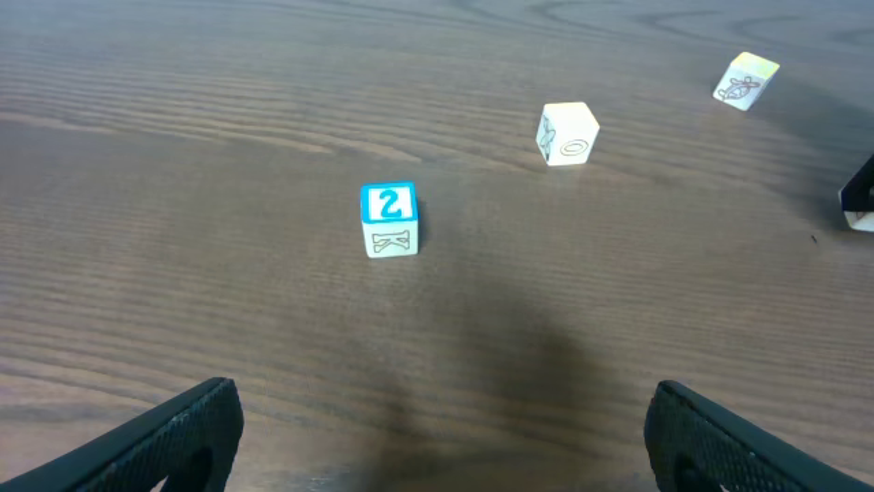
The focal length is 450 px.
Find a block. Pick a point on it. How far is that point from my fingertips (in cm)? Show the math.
Where the fingertips would meet: at (436, 403), depth ≈ 9.5 cm
Block: at (751, 70), depth ≈ 34.5 cm
Forward = object depth − fingertip depth = 34.5 − 9.5 = 25.0 cm
Right of the fingertips ≈ 24.5 cm
Down from the fingertips ≈ -17.2 cm
Straight-line distance = √(forward² + right² + down²) = √(25.0² + 24.5² + (-17.2)²) = 39.0 cm
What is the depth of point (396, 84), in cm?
36.5
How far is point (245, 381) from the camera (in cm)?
21.0
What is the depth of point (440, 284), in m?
0.247
